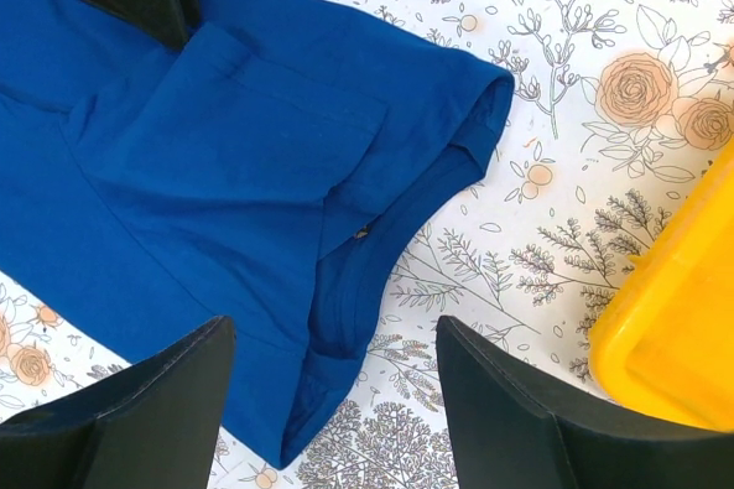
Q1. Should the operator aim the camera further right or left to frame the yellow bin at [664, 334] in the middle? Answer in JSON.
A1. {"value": "right"}

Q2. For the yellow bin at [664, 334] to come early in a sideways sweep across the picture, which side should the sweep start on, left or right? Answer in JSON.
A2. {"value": "right"}

